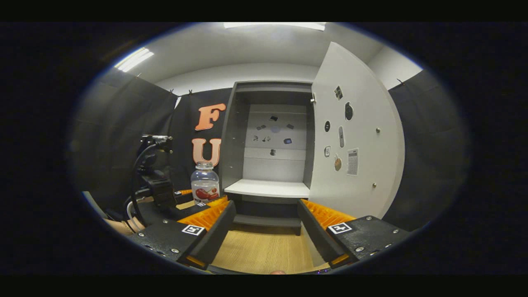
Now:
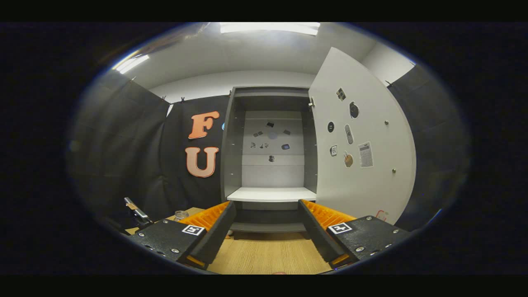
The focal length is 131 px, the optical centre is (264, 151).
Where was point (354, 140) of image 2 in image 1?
[345, 144]
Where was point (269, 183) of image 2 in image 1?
[270, 177]
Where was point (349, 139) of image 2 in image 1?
[341, 142]
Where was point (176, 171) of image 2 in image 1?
[183, 161]
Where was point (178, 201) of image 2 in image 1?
[184, 190]
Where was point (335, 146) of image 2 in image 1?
[329, 147]
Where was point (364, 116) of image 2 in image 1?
[357, 119]
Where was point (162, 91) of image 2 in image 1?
[170, 84]
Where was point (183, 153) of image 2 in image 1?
[190, 144]
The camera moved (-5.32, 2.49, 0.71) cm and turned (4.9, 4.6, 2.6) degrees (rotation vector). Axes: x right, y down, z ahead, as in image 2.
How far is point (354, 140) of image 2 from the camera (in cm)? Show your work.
Same point in image 1: (345, 144)
Lens distortion: too large to triangulate
Depth by eye: about 24.5 cm
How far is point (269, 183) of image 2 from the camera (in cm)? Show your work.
Same point in image 1: (270, 177)
Lens distortion: small
With the camera's turn undone = (270, 177) rotated by (-4.9, -4.6, -2.6) degrees = (261, 189)
Shift in x = 261 - 269 = -8 px, too small to triangulate
Depth by eye: about 78.1 cm
